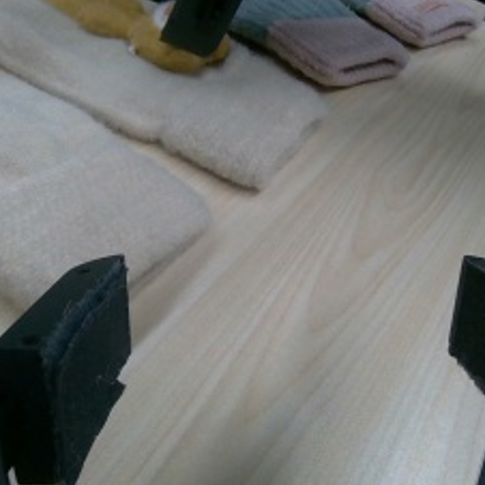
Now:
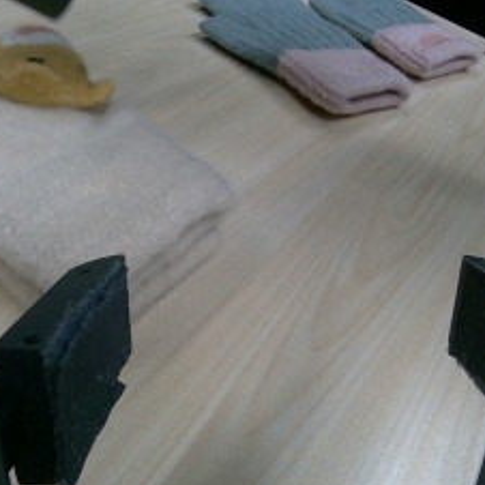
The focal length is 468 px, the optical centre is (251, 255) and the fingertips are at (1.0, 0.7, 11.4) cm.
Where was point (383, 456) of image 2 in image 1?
[384, 439]
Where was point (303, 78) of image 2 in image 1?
[294, 49]
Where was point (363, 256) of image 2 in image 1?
[361, 232]
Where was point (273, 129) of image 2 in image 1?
[263, 104]
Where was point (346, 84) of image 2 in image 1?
[339, 55]
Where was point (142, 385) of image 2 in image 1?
[131, 374]
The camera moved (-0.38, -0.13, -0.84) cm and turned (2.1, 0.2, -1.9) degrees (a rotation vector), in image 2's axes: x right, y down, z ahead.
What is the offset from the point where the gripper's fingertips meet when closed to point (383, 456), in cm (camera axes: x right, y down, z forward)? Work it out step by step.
Same point in image 1: (384, 439)
Lens distortion: small
Corrected for the turn = (384, 439) rotated by (-2.1, -0.2, 1.9) degrees = (378, 463)
Disparity in y = 463 - 456 = 7 px, too small to triangulate
Depth: about 15.2 cm
Right of the camera = (x - centre x) * depth / focal length = (383 - 251) * 15.2 / 468 = 4.3 cm
Down from the camera = (y - centre y) * depth / focal length = (456 - 255) * 15.2 / 468 = 6.5 cm
From the fingertips = (right, down, depth) - fingertips = (4.3, 6.5, 15.2) - (1.0, 0.7, 11.4) = (3.3, 5.8, 3.8) cm
Between the fingers? no
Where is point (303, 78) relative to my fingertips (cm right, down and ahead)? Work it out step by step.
Same point in image 1: (294, 49)
Lens distortion: small
Corrected for the turn = (294, 49) rotated by (-2.1, -0.2, 1.9) degrees = (298, 71)
Disparity in y = 71 - 78 = -7 px, too small to triangulate
Depth: about 26.6 cm
Right of the camera = (x - centre x) * depth / focal length = (303 - 251) * 26.6 / 468 = 3.0 cm
Down from the camera = (y - centre y) * depth / focal length = (78 - 255) * 26.6 / 468 = -10.1 cm
From the fingertips = (right, down, depth) - fingertips = (3.0, -10.1, 26.6) - (1.0, 0.7, 11.4) = (2.0, -10.8, 15.2) cm
Between the fingers? no
